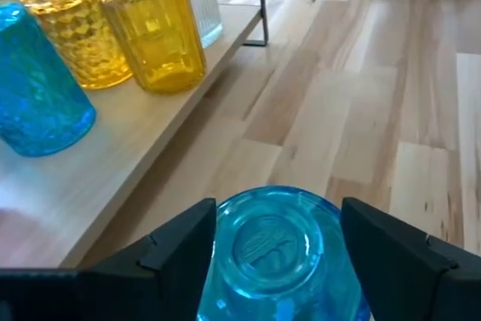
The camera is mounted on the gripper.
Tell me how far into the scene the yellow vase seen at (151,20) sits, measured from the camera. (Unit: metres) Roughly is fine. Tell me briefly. Somewhere near 0.20 m.
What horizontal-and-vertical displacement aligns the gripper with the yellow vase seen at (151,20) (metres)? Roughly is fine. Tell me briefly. The move is 0.08 m left and 0.08 m up.
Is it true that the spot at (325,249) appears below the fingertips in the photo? Yes.
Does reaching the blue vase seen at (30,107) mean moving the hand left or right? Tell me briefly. It's left for the blue vase seen at (30,107).
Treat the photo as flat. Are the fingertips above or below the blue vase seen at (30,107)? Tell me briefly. In the photo, the fingertips are below the blue vase seen at (30,107).
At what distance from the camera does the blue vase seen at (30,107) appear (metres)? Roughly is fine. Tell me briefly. About 0.19 m from the camera.
